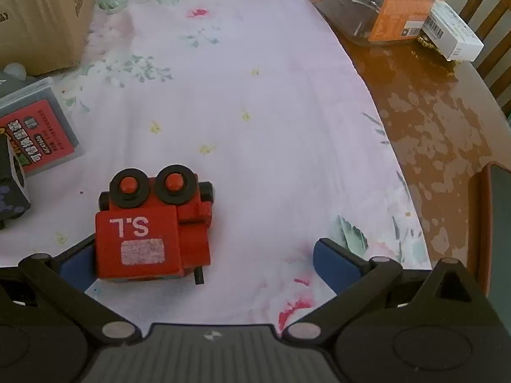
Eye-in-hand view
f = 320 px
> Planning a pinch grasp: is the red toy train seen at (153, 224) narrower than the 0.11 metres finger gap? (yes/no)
Yes
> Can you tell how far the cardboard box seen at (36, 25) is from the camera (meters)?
0.163 metres
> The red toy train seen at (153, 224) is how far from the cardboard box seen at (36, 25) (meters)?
0.149 metres
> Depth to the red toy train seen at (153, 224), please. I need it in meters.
0.121 metres
